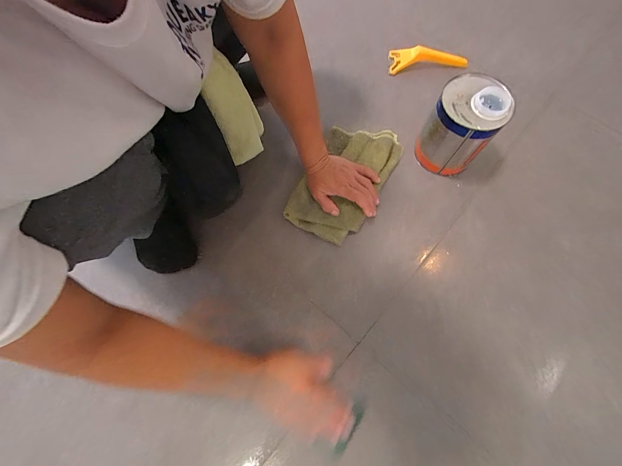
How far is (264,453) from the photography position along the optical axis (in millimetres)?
379

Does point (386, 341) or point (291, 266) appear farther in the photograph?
point (291, 266)

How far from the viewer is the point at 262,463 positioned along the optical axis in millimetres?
376

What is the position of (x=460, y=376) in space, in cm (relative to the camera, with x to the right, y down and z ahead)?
(21.5, 20.6, 40.7)

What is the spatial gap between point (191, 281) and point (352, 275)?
0.256 metres

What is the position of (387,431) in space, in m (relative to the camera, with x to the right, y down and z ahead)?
(0.103, 0.269, 0.382)

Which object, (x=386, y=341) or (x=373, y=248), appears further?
(x=373, y=248)

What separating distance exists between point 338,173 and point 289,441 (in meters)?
0.392

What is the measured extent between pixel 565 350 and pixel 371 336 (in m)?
0.266

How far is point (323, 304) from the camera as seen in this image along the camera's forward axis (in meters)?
0.440

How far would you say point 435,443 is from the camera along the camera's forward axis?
0.381m

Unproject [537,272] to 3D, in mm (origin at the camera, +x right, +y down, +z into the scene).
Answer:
(345, 61, 431)

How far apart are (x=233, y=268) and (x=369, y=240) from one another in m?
0.231

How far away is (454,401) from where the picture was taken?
398 millimetres

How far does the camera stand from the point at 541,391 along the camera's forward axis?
38.7 cm

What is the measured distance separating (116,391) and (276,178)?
1.304 ft

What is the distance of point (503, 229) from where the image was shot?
0.450m

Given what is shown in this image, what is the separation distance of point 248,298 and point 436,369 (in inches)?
11.80

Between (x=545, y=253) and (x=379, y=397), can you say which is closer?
(x=379, y=397)

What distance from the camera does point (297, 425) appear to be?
1.264 feet

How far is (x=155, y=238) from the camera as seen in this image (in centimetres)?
45.3
